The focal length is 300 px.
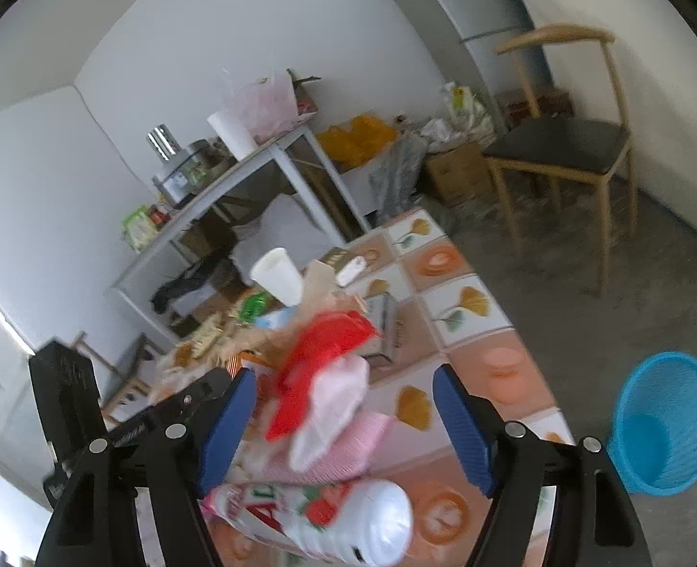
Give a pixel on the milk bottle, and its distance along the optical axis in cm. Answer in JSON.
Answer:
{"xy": [345, 523], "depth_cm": 13.0}

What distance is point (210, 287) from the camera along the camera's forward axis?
1.35 metres

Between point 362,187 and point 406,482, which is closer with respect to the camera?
point 406,482

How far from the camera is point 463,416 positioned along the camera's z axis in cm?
8.1

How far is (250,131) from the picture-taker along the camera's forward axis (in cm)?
80.0

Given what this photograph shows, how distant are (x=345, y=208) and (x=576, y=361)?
4.551 feet

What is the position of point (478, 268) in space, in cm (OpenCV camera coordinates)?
(48.1, -5.9, 102.0)

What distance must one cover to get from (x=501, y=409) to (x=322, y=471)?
147 millimetres

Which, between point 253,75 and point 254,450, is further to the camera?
point 253,75

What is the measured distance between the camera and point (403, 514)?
0.15 meters

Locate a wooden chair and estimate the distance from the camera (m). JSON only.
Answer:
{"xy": [566, 144], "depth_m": 0.552}

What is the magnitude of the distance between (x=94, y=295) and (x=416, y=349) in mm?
2082

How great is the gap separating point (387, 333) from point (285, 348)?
13.0cm

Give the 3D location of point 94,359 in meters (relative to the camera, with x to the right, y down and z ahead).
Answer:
(-1.499, 0.424, 1.215)

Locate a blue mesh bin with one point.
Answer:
(666, 427)

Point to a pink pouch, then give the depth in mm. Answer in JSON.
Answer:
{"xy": [345, 446], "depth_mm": 172}

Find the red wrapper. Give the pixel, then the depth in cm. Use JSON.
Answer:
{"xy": [326, 350], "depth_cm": 19.3}

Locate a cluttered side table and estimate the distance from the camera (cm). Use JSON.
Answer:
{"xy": [230, 182], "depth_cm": 86.1}

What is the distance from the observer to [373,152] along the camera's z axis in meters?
1.61

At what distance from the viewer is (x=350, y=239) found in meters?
1.74

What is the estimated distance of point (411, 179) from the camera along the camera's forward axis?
1.29m

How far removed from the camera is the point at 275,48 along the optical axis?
1.56 m

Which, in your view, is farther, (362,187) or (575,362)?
(362,187)
